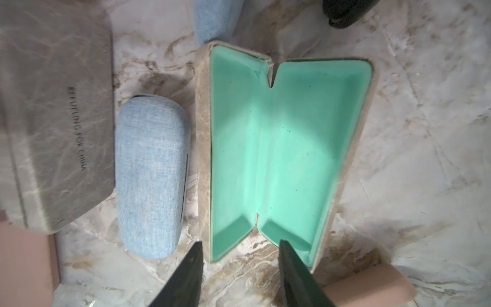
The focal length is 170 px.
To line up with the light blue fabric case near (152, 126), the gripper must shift left.
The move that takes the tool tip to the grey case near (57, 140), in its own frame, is 0.131m to the left, 0.041m up and 0.048m forward.
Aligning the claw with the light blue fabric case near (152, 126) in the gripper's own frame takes 0.072m to the left and 0.045m up.
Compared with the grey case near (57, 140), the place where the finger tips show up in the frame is lower.
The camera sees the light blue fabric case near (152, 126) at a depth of 0.136m.
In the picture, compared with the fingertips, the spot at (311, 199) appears higher.
